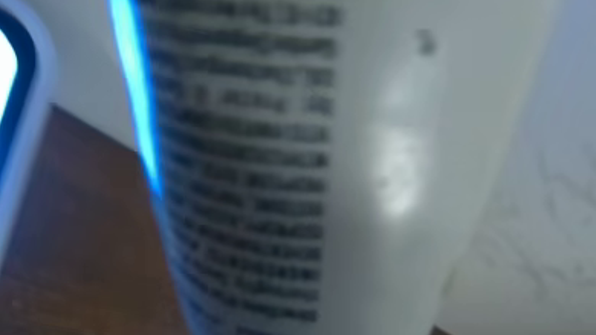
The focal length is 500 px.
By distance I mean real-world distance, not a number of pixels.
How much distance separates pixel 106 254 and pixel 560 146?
229 millimetres

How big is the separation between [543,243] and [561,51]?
16.8 centimetres

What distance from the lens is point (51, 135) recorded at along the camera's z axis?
0.819ft

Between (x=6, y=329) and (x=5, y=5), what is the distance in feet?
0.445

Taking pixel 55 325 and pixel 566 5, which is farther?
pixel 55 325

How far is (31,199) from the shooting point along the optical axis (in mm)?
233

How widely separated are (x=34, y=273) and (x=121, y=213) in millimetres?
55

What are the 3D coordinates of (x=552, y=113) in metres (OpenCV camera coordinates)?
(0.110, -0.023, 0.214)

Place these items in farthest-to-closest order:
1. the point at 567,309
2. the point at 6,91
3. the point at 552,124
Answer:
the point at 567,309
the point at 552,124
the point at 6,91

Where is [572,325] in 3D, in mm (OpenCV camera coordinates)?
(248, 142, 434)

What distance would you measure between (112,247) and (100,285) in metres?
0.021

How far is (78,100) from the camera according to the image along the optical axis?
0.252 meters

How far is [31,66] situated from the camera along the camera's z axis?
160 millimetres

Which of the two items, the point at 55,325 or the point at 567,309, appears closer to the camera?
the point at 55,325

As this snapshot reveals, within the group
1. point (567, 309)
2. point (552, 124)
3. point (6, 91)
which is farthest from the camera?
point (567, 309)

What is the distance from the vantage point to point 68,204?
24.7cm

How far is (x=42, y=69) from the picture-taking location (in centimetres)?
16.3

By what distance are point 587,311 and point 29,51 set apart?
1.421 ft

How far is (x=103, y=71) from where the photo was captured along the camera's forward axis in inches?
9.18

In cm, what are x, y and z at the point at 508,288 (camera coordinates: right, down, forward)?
(16.6, 9.6, 38.4)

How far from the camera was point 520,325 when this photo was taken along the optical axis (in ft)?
1.491

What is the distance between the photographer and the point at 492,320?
1.489ft
